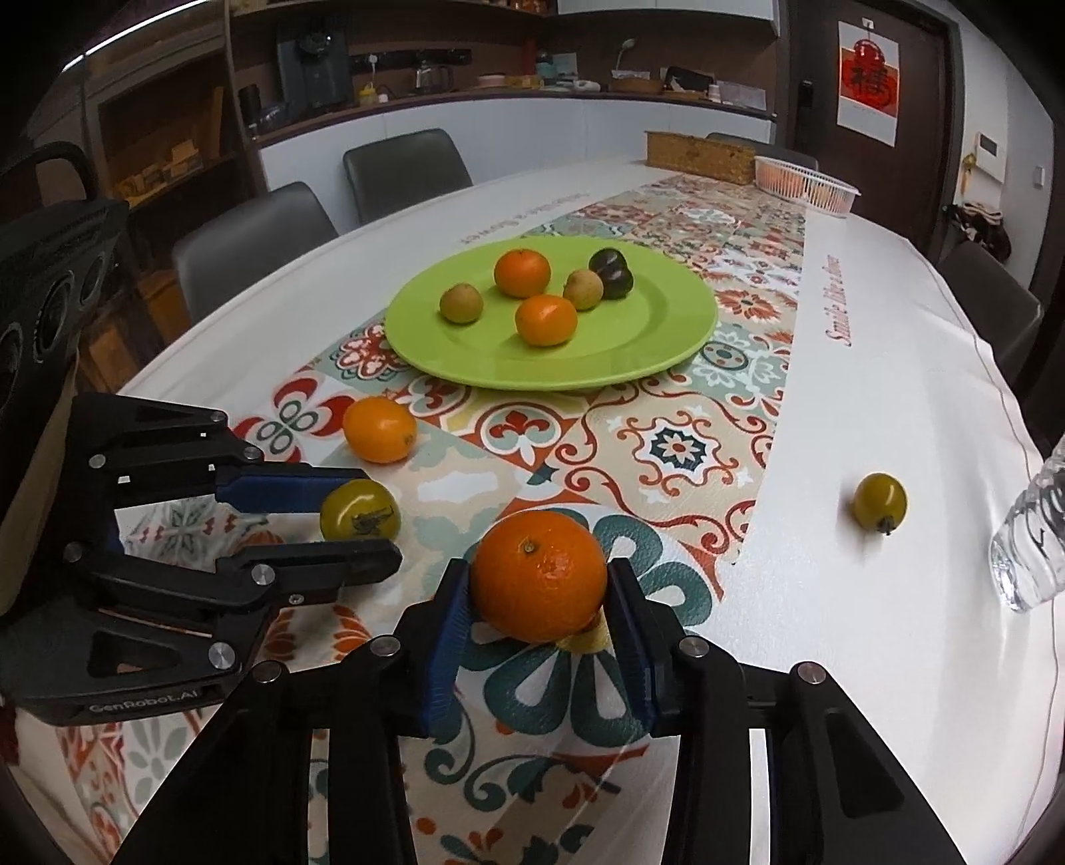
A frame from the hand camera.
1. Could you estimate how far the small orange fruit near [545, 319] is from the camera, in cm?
21.4
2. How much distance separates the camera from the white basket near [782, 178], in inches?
23.9
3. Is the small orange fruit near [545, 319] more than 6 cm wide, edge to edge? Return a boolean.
False
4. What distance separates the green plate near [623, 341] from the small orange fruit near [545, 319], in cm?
4.9
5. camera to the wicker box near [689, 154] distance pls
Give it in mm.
707
